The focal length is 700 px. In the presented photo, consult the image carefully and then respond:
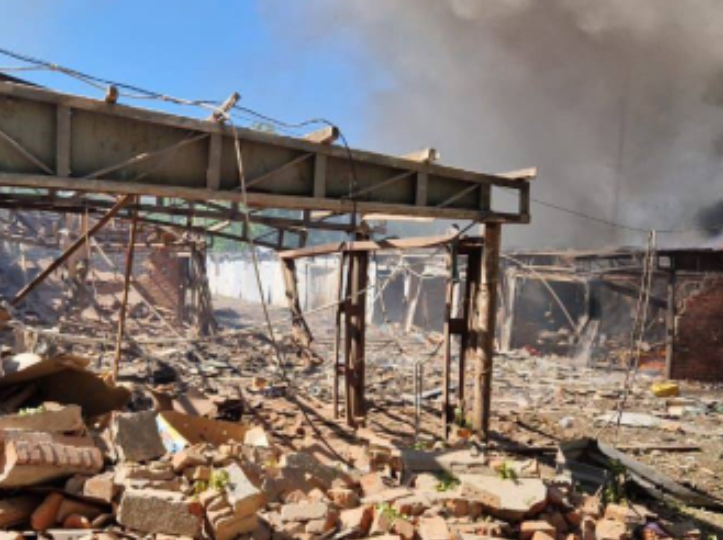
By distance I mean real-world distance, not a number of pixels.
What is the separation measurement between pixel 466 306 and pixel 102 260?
76.5 feet

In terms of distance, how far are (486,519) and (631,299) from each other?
20217 mm

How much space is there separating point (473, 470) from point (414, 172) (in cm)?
460

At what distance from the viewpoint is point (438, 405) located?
1392cm

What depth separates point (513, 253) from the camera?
25.7 m

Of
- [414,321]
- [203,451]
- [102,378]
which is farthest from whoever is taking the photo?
[414,321]

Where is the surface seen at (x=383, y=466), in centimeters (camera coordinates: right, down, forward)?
(22, 210, 736)

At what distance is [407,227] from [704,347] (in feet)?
113

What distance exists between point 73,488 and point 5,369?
10.7 ft

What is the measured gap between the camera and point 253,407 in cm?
1142

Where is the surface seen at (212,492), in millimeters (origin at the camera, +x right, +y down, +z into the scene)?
(-1117, 1664, 5037)

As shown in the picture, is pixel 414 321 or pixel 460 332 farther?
pixel 414 321

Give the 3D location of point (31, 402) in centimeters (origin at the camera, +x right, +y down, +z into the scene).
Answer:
(-356, 143, 720)

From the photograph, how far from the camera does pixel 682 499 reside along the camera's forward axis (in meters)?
9.28

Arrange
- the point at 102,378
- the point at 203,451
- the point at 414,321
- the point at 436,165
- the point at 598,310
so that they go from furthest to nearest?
the point at 414,321
the point at 598,310
the point at 436,165
the point at 102,378
the point at 203,451

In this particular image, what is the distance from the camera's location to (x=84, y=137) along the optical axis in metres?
7.67

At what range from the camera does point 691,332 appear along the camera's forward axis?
864 inches

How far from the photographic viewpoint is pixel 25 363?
25.1 ft

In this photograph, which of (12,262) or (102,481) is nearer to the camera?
(102,481)

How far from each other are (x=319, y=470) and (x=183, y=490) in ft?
5.26

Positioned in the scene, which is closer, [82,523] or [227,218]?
[82,523]

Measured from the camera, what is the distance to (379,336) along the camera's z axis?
93.2ft

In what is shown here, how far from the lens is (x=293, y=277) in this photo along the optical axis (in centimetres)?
1349
